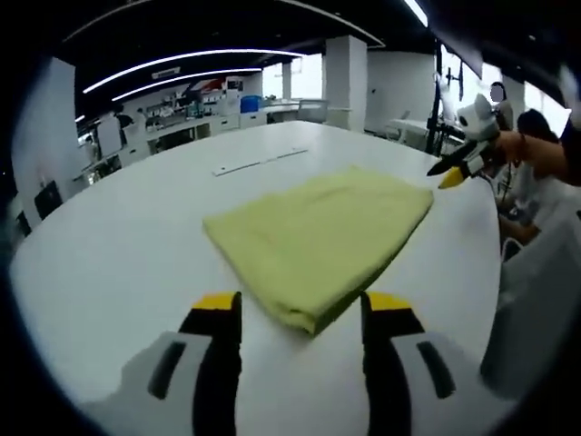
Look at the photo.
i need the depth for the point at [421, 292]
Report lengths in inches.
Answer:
approx. 6.5 in
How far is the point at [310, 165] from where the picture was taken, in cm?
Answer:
approx. 46.5 cm
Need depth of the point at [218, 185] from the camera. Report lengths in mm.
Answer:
approx. 386 mm
